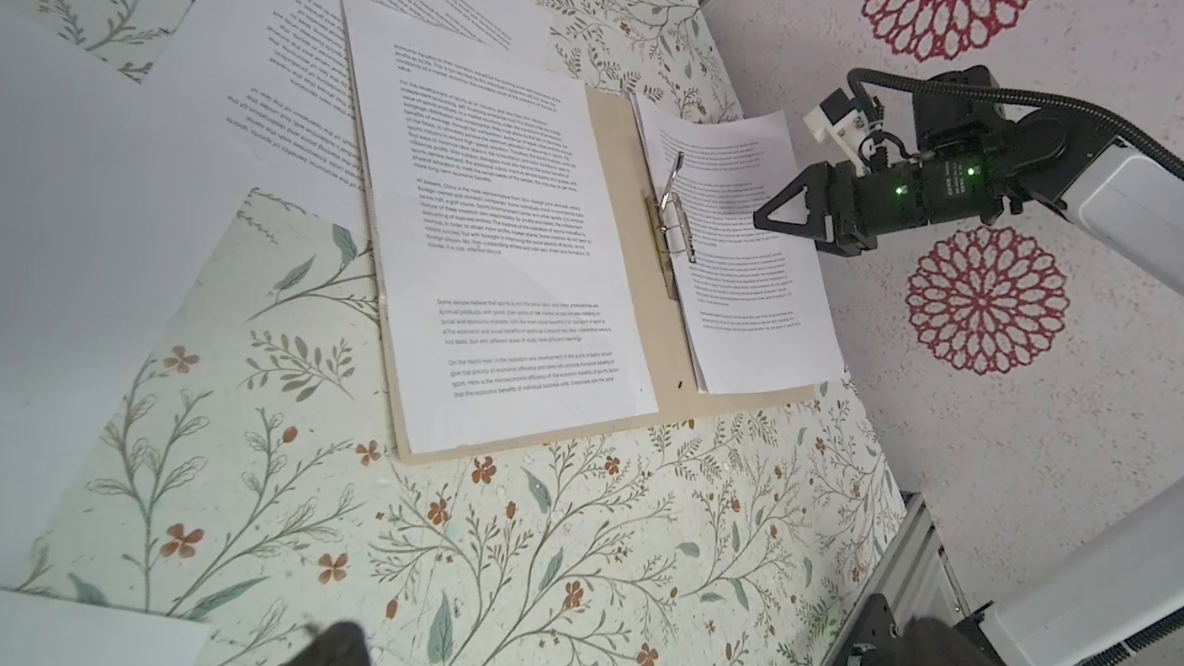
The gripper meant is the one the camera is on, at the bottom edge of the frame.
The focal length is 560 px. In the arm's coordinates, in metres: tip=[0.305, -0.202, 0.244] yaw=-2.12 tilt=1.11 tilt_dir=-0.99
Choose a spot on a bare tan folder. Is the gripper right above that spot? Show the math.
Bare tan folder: at (661, 324)
Going straight down, the gripper lands at: (282, 651)
Gap right in the image ≈ 0.237 m
Gap up in the image ≈ 0.238 m
Image right, in the arm's axes = (cos(yaw), sin(yaw)) = (cos(-2.12), sin(-2.12)) = (-0.522, -0.853)
Image up, in the arm's axes = (-sin(yaw), cos(yaw)) = (0.853, -0.522)
Move = gap right · image right + gap up · image up = 0.237 · (-0.522, -0.853) + 0.238 · (0.853, -0.522) = (0.079, -0.326) m
New position = tip + move = (0.305, -0.202) + (0.079, -0.326) = (0.384, -0.528) m
Distance to move = √(0.079² + (-0.326)²) = 0.335 m
Lined up (within 0.02 m)? 0.335 ≥ 0.02, so no
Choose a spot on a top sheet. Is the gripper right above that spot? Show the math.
Top sheet: at (251, 65)
Going straight down, the gripper lands at: (282, 651)
Gap right in the image ≈ -0.090 m
Gap up in the image ≈ 0.280 m
Image right, in the arm's axes = (cos(yaw), sin(yaw)) = (cos(-2.12), sin(-2.12)) = (-0.522, -0.853)
Image up, in the arm's axes = (-sin(yaw), cos(yaw)) = (0.853, -0.522)
Move = gap right · image right + gap up · image up = -0.090 · (-0.522, -0.853) + 0.280 · (0.853, -0.522) = (0.286, -0.069) m
New position = tip + move = (0.305, -0.202) + (0.286, -0.069) = (0.591, -0.271) m
Distance to move = √(0.286² + (-0.069)²) = 0.294 m
Lined up (within 0.02 m)? 0.294 ≥ 0.02, so no
